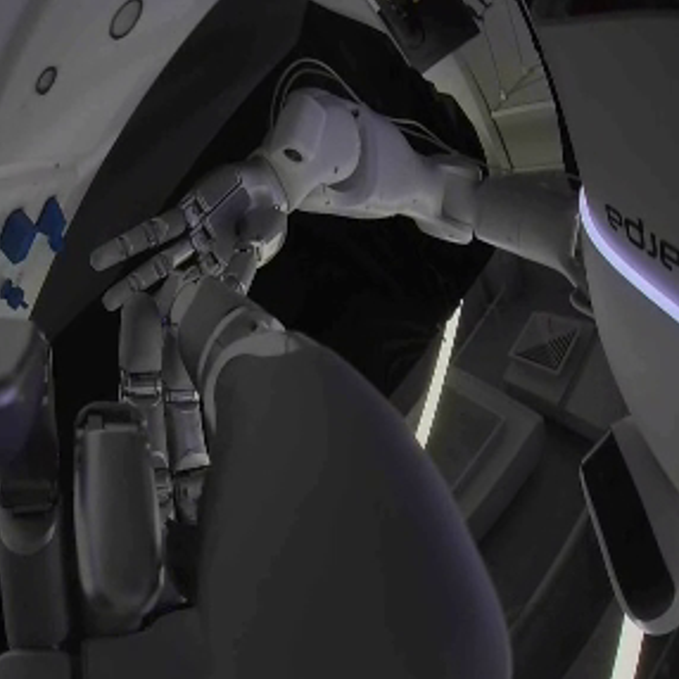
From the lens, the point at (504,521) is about 2.58 meters away.
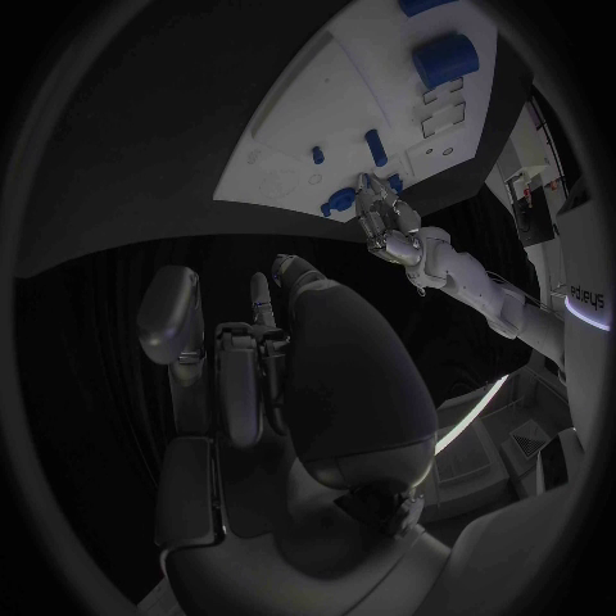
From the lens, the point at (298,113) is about 0.12 meters away.
